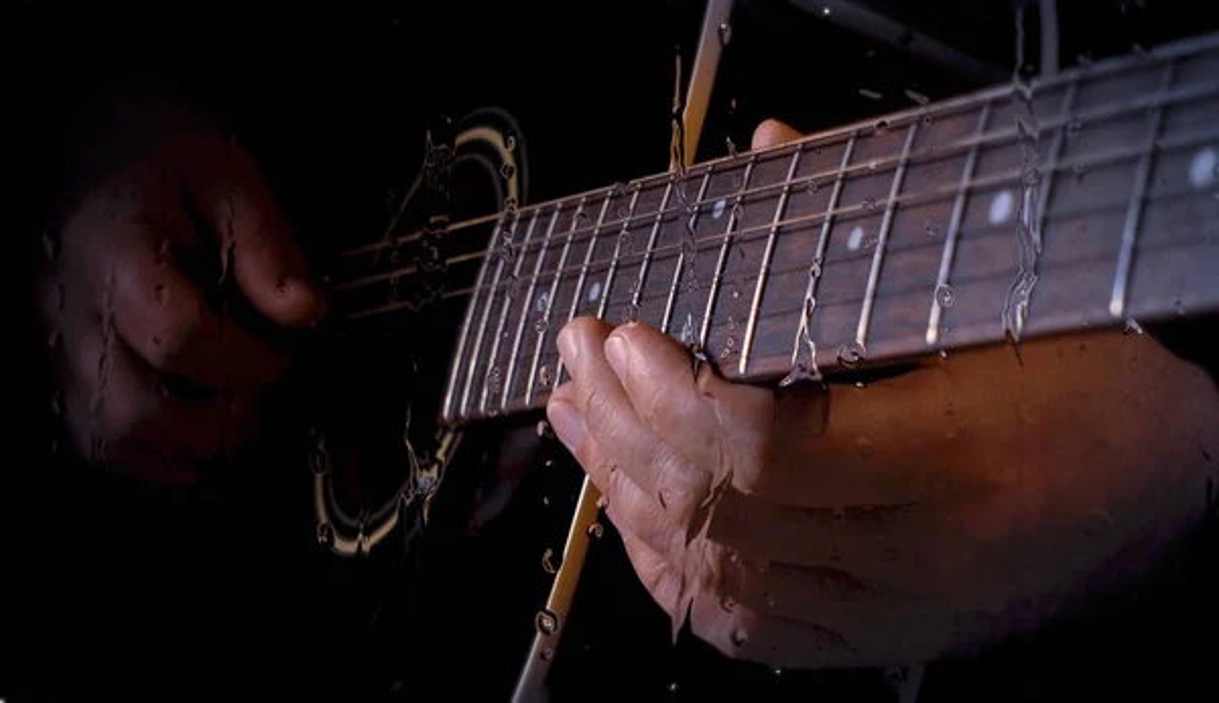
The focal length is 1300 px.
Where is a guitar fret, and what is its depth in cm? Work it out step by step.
Pixel: (1136, 204)
Endpoints: (1114, 315), (1171, 61)
Apparent span = √((1171 − 1114)² + (315 − 61)²) = 260 px
Actual span ≈ 5.0 cm
Distance = focal length × actual span / apparent span = 1300 × 5.0 / 260 = 25.0 cm
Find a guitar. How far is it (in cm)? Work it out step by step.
Pixel: (838, 242)
Endpoints: (350, 328), (1215, 169)
Apparent span = √((1215 − 350)² + (328 − 169)²) = 879 px
Actual span ≈ 19.7 cm
Distance = focal length × actual span / apparent span = 1300 × 19.7 / 879 = 29.1 cm
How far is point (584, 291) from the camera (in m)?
0.371
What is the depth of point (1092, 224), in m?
0.253
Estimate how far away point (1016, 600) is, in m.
0.287
